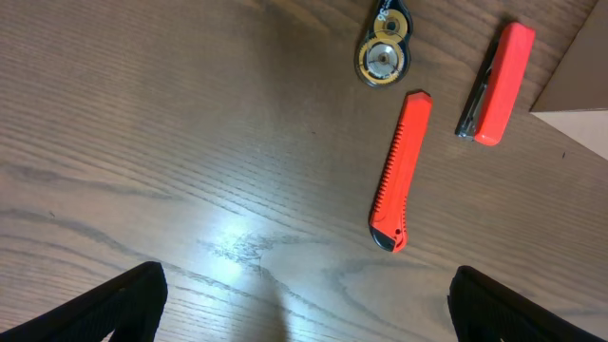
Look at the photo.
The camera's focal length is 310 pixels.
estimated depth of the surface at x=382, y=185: 11.2 in.
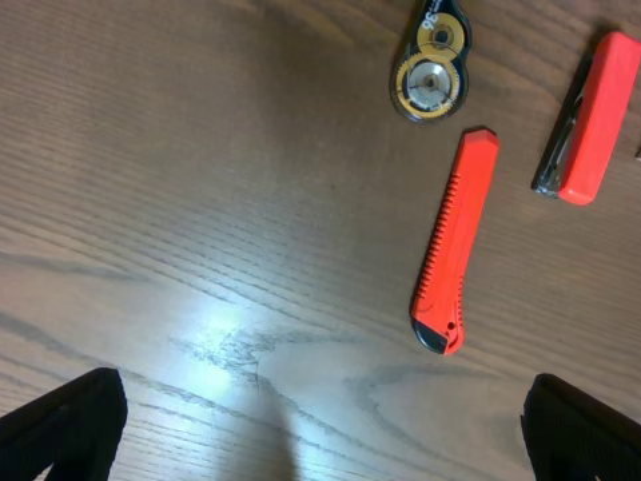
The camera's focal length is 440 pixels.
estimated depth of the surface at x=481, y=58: 10.8 in.
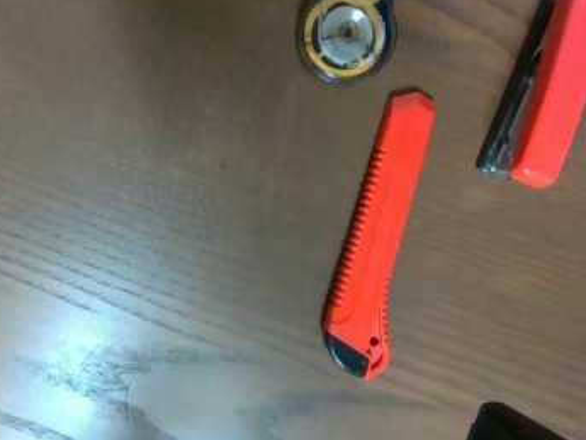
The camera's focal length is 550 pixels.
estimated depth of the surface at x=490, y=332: 12.7 in.
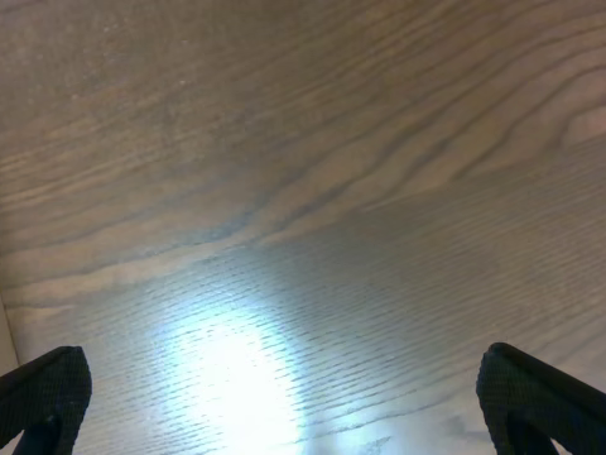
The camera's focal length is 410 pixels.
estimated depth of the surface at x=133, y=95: 10.4 in.
